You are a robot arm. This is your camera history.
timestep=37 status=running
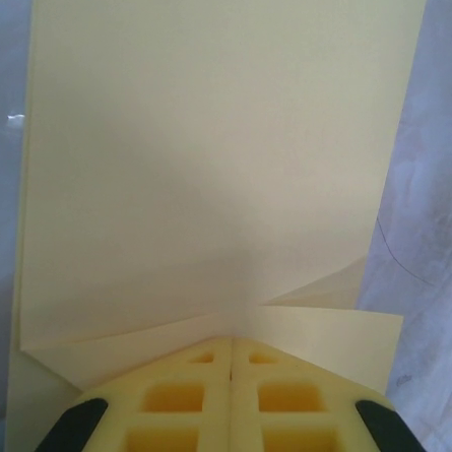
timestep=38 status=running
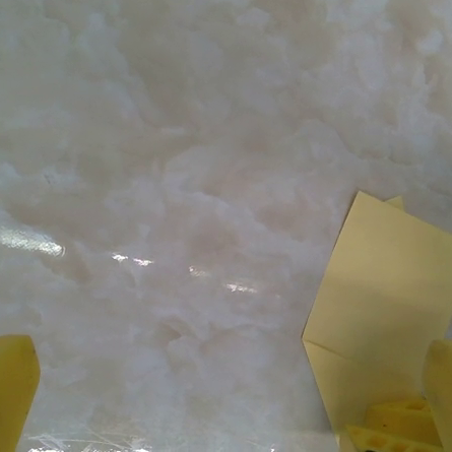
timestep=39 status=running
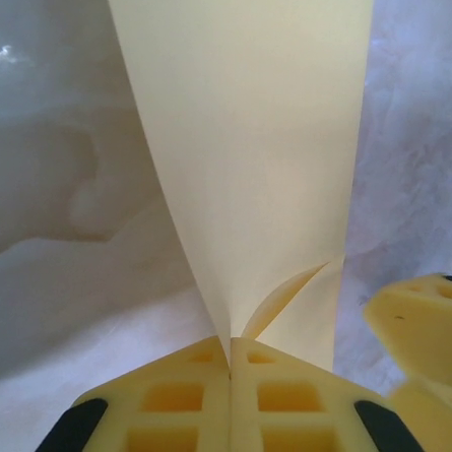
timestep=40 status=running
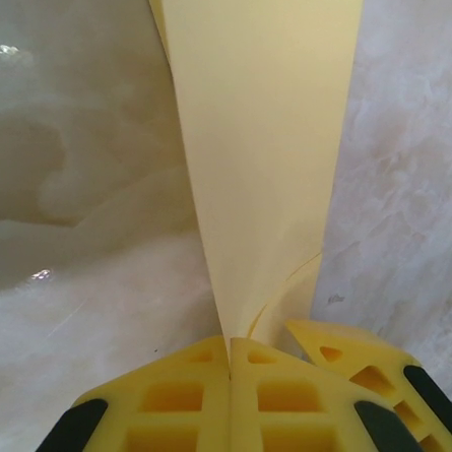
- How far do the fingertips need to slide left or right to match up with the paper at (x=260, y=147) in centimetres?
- 0.9 centimeters to the right.
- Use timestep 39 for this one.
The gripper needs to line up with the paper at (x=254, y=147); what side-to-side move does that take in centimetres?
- 0.6 centimeters to the right.
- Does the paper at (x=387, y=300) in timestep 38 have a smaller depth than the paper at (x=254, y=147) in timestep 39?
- Nope.
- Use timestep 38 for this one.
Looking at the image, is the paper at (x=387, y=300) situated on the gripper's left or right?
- Right.
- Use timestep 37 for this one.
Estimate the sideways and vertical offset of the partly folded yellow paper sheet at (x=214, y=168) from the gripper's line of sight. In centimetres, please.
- 0.3 centimeters to the left, 4.5 centimeters up.
